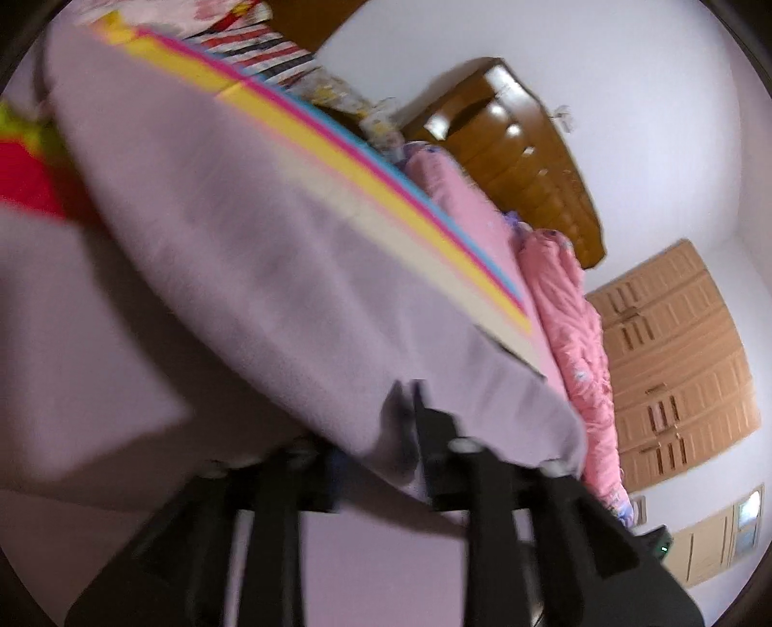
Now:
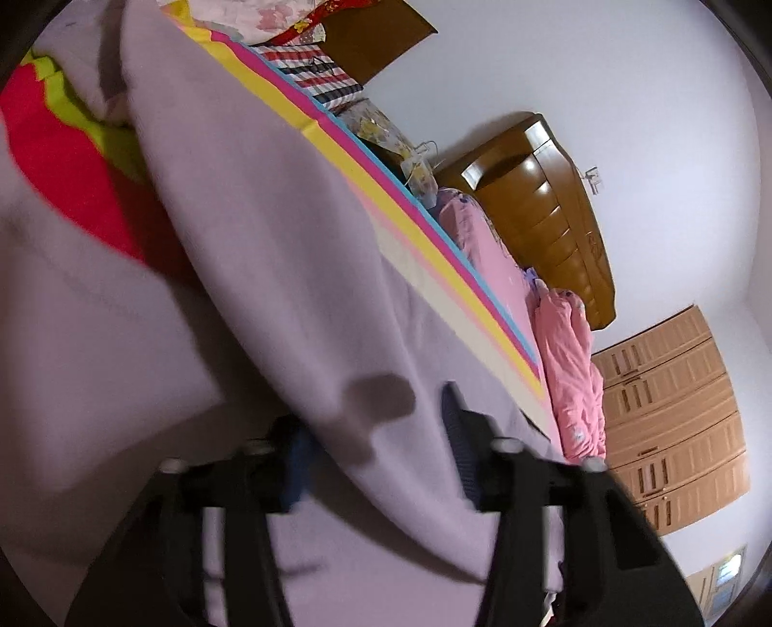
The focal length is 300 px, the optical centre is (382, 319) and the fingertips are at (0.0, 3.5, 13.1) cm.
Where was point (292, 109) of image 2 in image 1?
[210, 78]
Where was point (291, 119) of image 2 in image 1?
[207, 86]
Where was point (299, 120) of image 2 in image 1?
[216, 86]
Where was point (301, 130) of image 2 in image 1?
[217, 93]
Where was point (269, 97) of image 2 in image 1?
[187, 73]
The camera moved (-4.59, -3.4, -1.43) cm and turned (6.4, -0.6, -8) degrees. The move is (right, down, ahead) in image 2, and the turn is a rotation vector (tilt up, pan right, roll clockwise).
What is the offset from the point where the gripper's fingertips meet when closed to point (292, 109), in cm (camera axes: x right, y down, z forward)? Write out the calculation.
In image 1: (210, 78)
Lens distortion: too large to triangulate
Estimated depth ≈ 22.6 cm
Right of the camera ≈ -8.6 cm
Down from the camera ≈ -20.1 cm
From the fingertips = (right, down, depth) - fingertips = (-8.6, -20.1, 22.6) - (0.0, 3.5, 13.1) = (-8.6, -23.6, 9.5) cm
Would closing now pinch that exact spot? no
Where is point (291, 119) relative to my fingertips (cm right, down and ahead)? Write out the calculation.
In image 1: (207, 86)
Lens distortion: too large to triangulate
Estimated depth ≈ 21.8 cm
Right of the camera ≈ -8.2 cm
Down from the camera ≈ -18.1 cm
From the fingertips = (right, down, depth) - fingertips = (-8.2, -18.1, 21.8) - (0.0, 3.5, 13.1) = (-8.2, -21.6, 8.7) cm
Would closing now pinch that exact spot? no
